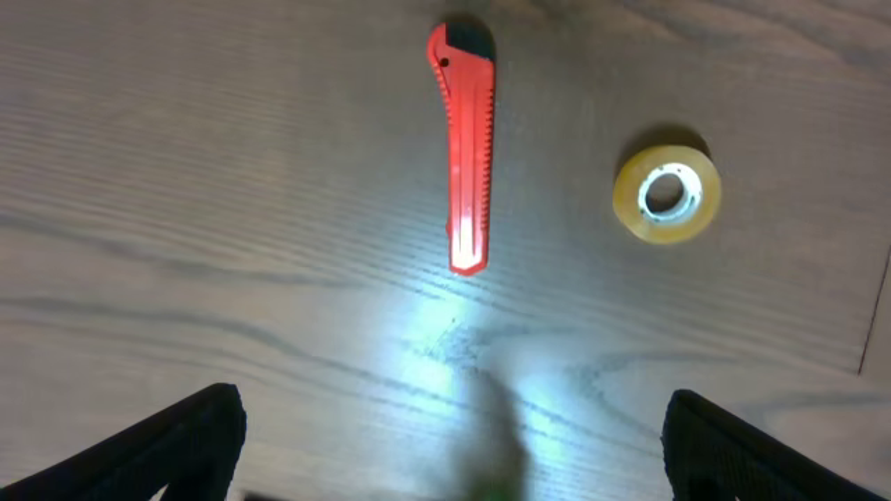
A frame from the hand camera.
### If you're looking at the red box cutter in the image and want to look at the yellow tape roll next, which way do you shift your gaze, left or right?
Right

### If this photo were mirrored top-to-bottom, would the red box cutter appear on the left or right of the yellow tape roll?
Left

